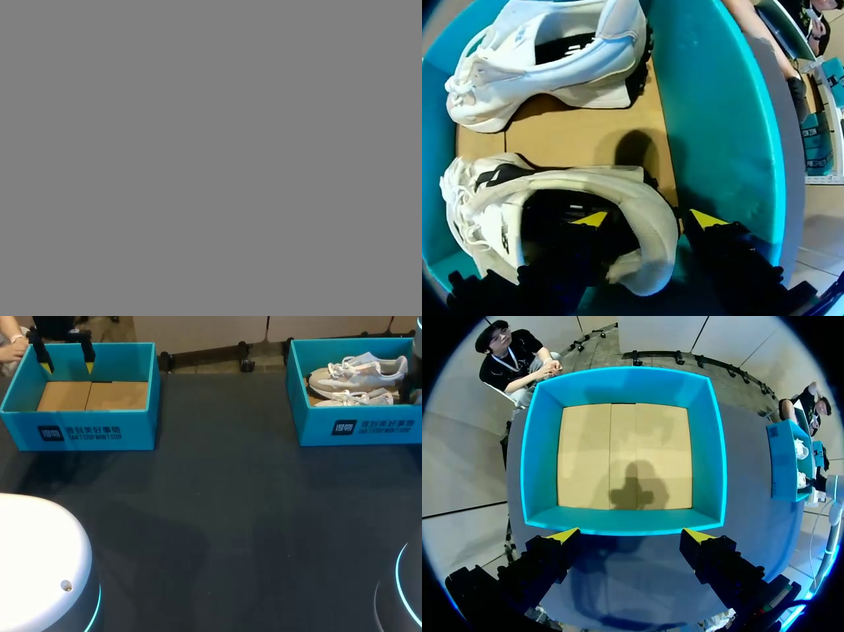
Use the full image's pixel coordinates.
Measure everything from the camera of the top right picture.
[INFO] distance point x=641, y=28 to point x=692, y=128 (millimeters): 89
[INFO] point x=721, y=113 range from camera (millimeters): 83
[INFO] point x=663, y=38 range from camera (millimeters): 136
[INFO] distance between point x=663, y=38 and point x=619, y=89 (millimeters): 72
